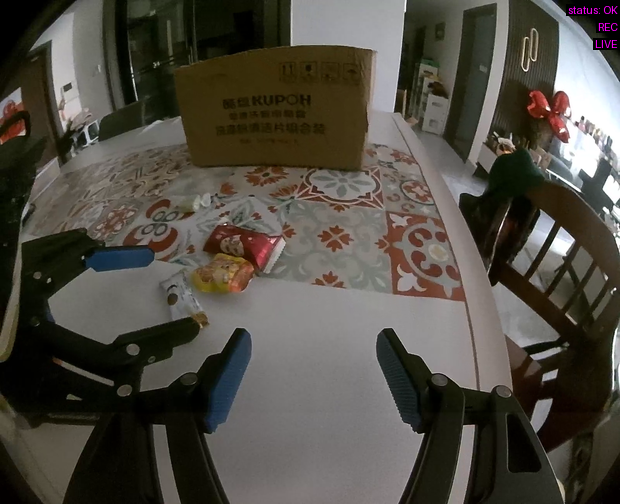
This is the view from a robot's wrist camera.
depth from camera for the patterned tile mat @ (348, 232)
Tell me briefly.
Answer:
Close to 0.201m.
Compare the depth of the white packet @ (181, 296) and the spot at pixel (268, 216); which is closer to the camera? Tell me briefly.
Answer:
Looks like the white packet @ (181, 296).
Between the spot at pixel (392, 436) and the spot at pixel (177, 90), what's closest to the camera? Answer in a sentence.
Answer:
It looks like the spot at pixel (392, 436) is nearer.
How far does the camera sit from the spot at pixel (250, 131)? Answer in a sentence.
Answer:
It's 0.240m away.
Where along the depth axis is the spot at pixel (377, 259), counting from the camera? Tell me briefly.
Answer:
0.182m, roughly.
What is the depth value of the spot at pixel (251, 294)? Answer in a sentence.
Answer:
That's 0.159m.
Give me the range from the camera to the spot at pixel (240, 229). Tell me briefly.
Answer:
Depth: 0.175m.
